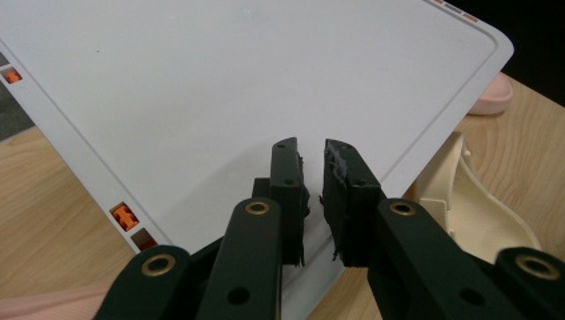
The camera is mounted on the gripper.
measured depth of the white lid near x=267, y=80 (centimeters) ... 13.8
the spot at pixel x=49, y=192 rearward offset from the spot at pixel x=281, y=80 (centimeters) ... 12.5
sensor-to-spot at pixel x=477, y=111 distance (centimeters) ... 39.1
